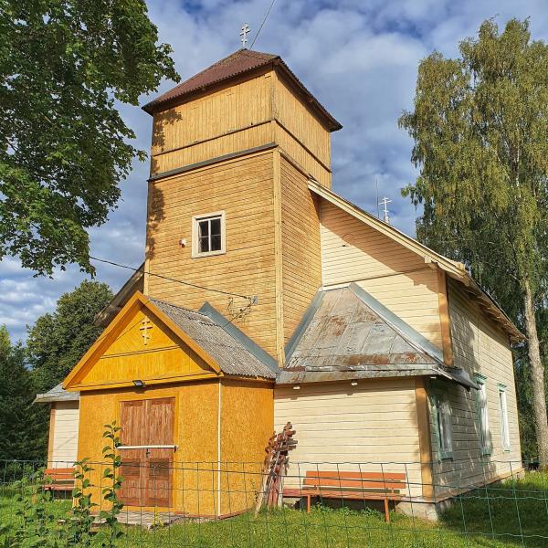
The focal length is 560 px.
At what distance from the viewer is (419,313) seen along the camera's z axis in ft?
40.2

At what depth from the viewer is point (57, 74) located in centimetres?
1395

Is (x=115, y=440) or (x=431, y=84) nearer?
(x=115, y=440)

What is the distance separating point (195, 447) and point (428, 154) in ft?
50.7

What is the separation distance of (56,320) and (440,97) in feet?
69.4

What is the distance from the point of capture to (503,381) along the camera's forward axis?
1758 centimetres

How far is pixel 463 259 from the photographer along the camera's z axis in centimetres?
2120

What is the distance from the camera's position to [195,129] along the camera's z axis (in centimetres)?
1437

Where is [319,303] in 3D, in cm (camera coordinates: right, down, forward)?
(109, 72, 1350)

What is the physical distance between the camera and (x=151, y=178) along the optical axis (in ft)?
48.3

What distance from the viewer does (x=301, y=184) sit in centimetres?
1412

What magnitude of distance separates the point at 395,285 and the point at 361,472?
4516mm

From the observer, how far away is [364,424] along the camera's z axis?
1070cm

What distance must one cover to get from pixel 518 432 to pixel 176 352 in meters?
12.9

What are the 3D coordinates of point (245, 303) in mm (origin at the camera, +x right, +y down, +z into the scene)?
(-641, 661, 12445)

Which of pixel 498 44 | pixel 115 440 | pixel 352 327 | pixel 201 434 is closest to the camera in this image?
pixel 115 440

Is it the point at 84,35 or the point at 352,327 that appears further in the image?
the point at 84,35

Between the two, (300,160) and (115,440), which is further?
(300,160)

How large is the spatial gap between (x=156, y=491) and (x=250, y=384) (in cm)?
260

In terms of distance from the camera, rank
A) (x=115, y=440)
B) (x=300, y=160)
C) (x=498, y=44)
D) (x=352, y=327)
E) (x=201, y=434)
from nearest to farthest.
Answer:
(x=115, y=440) < (x=201, y=434) < (x=352, y=327) < (x=300, y=160) < (x=498, y=44)

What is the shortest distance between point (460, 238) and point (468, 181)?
2279 mm

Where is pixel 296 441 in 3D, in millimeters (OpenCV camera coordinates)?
(450, 3369, 11234)

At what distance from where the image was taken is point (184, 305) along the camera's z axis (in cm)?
1338
